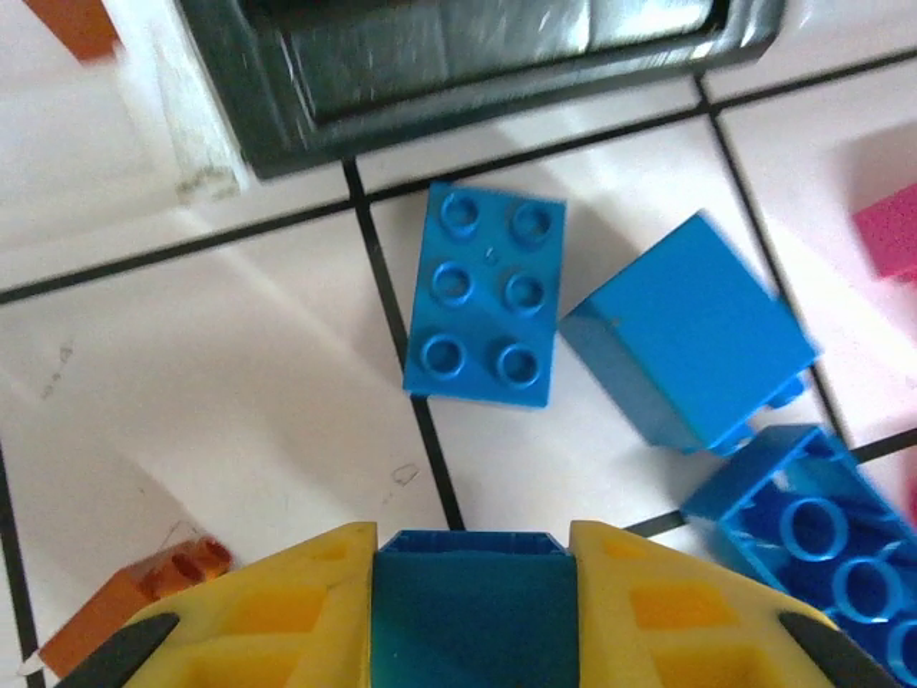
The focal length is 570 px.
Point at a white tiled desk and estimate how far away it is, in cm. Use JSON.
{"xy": [217, 403], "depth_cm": 13.7}
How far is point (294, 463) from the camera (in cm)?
13.6
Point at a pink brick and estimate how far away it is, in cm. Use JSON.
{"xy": [891, 231], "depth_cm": 14.3}
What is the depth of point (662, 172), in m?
0.152
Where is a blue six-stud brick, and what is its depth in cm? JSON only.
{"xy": [486, 294], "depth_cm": 12.4}
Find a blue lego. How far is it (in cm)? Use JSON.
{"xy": [466, 624], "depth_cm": 8.0}
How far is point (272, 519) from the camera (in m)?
0.134
